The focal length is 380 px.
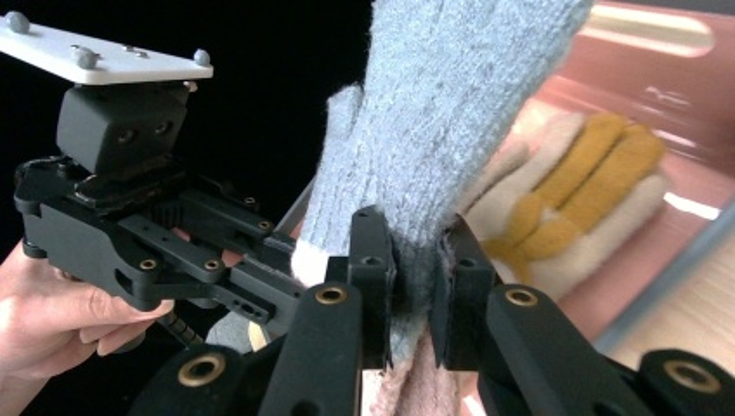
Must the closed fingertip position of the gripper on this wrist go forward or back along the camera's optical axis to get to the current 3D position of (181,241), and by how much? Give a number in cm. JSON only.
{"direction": "forward", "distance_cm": 4.5}

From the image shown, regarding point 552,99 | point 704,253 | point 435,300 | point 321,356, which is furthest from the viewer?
point 552,99

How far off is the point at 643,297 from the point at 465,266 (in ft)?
0.291

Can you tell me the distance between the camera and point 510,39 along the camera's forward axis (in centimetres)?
8.6

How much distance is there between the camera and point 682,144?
0.205 m

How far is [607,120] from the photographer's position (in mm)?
211

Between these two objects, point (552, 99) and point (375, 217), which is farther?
point (552, 99)

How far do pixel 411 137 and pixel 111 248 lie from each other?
0.409 ft

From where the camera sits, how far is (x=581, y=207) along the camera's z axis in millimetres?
200

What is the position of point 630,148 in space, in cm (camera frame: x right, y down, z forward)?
(14.0, -3.2, 19.8)

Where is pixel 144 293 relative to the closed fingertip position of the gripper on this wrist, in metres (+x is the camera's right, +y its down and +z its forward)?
(-0.093, 0.024, 0.030)

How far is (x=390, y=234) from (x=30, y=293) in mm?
177

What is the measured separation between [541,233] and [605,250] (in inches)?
1.26

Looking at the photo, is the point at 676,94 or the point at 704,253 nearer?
the point at 704,253

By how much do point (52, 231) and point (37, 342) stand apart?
63mm

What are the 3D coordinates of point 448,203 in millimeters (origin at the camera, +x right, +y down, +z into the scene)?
(19, -1, 89)

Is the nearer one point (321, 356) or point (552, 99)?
point (321, 356)

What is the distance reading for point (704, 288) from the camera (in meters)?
0.183

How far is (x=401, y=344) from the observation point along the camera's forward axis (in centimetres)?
9.0

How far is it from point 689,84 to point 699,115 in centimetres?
2.2

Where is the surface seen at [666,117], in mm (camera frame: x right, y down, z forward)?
(173, -53, 214)

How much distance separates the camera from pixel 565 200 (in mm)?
207

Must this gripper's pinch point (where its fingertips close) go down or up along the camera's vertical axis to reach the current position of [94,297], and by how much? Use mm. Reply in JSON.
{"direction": "down", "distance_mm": 32}

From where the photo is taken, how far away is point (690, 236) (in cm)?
19.0

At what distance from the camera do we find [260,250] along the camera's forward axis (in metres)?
0.187

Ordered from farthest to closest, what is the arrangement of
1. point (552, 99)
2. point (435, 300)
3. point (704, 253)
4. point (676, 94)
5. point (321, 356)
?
point (552, 99) > point (676, 94) > point (704, 253) > point (435, 300) > point (321, 356)

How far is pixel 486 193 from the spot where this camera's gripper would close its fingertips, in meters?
0.137
